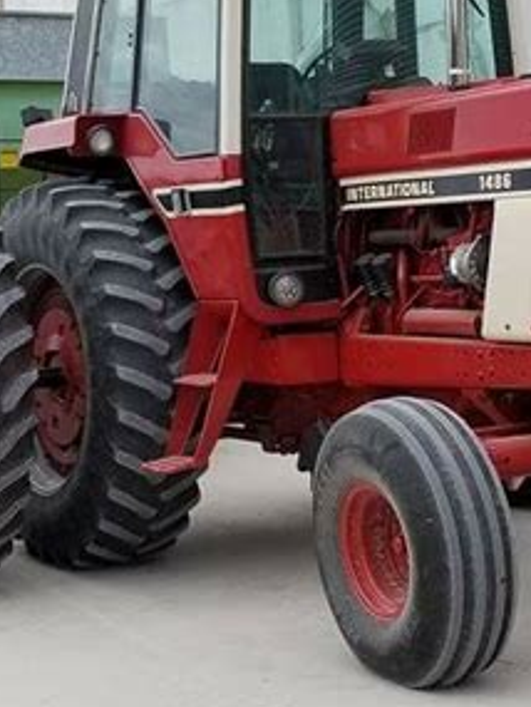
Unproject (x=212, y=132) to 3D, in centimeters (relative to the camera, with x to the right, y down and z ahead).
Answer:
(-19, -79, 613)

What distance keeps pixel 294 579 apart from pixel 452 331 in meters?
1.37

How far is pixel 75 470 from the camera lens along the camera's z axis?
6519mm

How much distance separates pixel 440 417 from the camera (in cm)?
496

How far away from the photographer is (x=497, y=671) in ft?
16.7

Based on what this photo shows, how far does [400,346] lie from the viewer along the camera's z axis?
580cm

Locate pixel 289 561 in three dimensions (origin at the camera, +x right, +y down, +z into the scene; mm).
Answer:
(95, 819, 6835)

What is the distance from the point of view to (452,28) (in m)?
5.50

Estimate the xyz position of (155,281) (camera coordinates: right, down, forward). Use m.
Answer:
(-0.40, -0.26, 6.32)

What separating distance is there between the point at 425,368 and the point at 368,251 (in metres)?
0.58

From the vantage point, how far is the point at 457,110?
5466mm

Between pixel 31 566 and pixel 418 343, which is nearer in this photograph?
pixel 418 343

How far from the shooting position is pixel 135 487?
6.39m

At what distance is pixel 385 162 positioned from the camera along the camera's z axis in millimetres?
5797

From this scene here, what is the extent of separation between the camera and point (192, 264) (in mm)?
6266

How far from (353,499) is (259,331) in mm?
1183

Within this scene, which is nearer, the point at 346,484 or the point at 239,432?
the point at 346,484

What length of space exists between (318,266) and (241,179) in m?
0.43

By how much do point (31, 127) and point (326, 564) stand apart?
2.71 m

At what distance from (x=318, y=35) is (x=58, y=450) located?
6.37ft

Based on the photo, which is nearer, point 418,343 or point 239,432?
point 418,343
